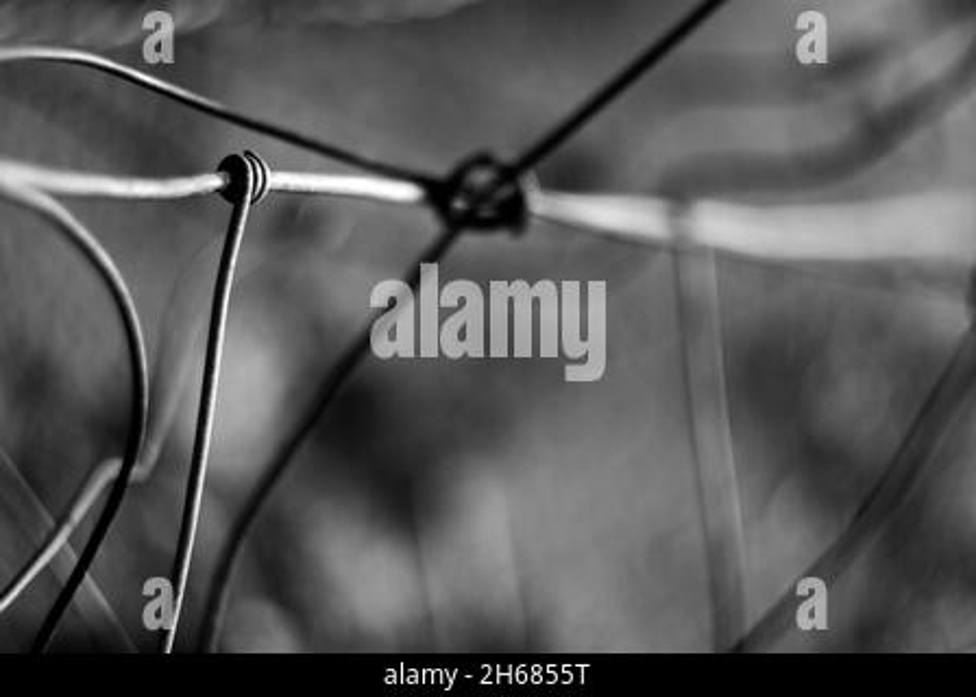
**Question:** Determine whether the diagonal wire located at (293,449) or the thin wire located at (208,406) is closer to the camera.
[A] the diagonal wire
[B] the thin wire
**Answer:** [B] the thin wire

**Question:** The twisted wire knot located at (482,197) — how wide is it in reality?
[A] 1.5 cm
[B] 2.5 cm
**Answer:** [A] 1.5 cm

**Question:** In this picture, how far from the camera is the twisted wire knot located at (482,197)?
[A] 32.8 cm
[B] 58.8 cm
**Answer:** [A] 32.8 cm

